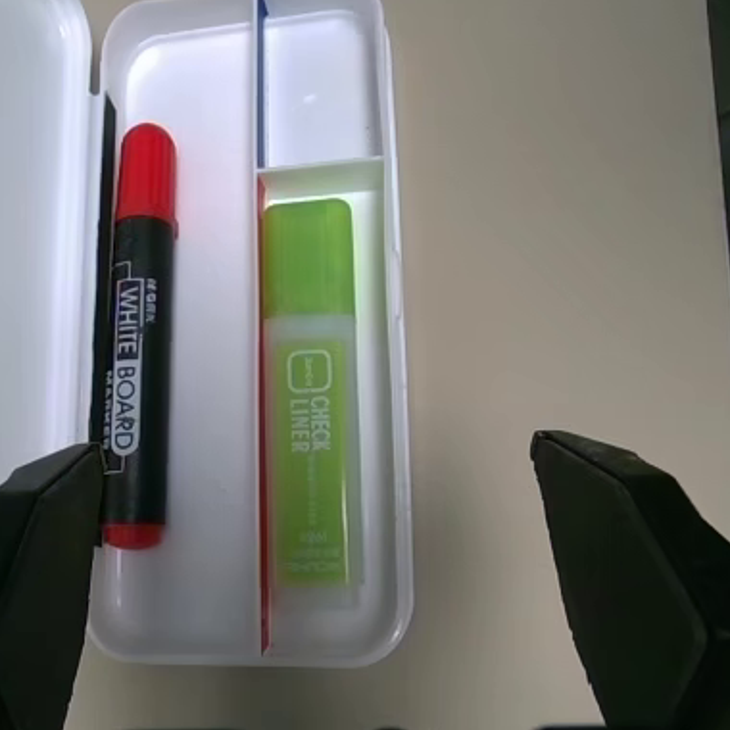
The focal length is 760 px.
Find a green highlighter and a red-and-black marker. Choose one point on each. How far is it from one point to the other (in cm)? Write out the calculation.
Green highlighter: at (310, 243), depth ≈ 21.1 cm
Red-and-black marker: at (139, 362), depth ≈ 20.7 cm
Offset in the image plane ≈ 5.8 cm
Depth offset = 21.1 - 20.7 = 0.4 cm
Total distance = √(offset in the image plane² + depth offset²) = √(5.8² + 0.4²) = 5.8 cm
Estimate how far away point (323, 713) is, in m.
0.20
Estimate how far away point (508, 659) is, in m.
0.19
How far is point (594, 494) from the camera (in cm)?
10.0
